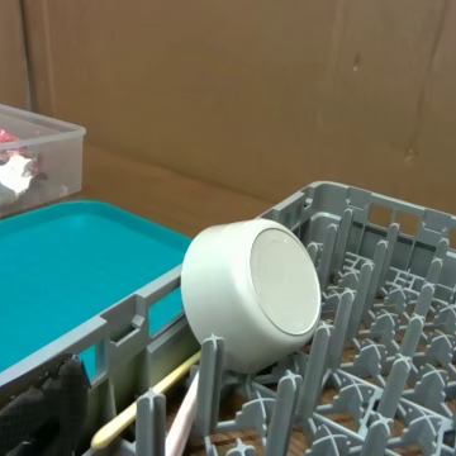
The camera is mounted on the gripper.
**pointing line of jaws within 1 inch of the small white cup at pixel <250, 283>
Return a boolean.**
False

**How far forward along the gripper's pointing direction does the small white cup at pixel <250, 283> sit relative to the gripper's fingertips? Answer in a sentence.**
The approach depth from the fingertips to the small white cup at pixel <250, 283> is about 6.2 inches.

